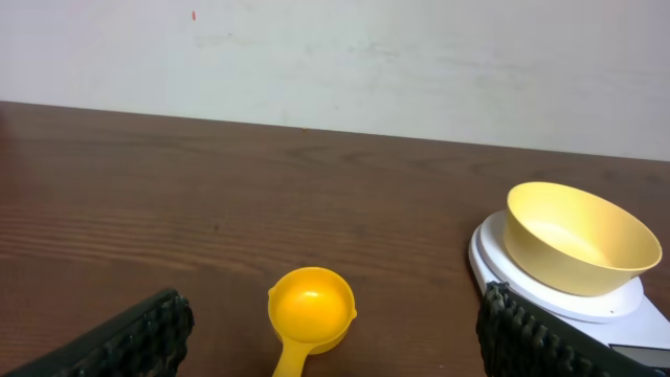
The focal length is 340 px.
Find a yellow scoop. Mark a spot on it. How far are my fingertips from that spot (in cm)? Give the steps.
Where the fingertips would meet: at (334, 309), depth ~ 9.5 cm
Yellow scoop: at (310, 304), depth ~ 28.2 cm
Forward = object depth - fingertip depth = 28.2 - 9.5 = 18.7 cm
Right of the fingertips ~ -2.2 cm
Down from the fingertips ~ 6.2 cm
Distance = sqrt(forward**2 + right**2 + down**2) = sqrt(18.7**2 + (-2.2)**2 + 6.2**2) = 19.8 cm
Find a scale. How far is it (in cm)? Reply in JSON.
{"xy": [618, 317], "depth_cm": 27.5}
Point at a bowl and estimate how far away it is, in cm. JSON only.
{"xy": [580, 244], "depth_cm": 33.2}
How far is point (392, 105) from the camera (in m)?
0.59
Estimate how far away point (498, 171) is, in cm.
54.3
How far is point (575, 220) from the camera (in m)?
0.34
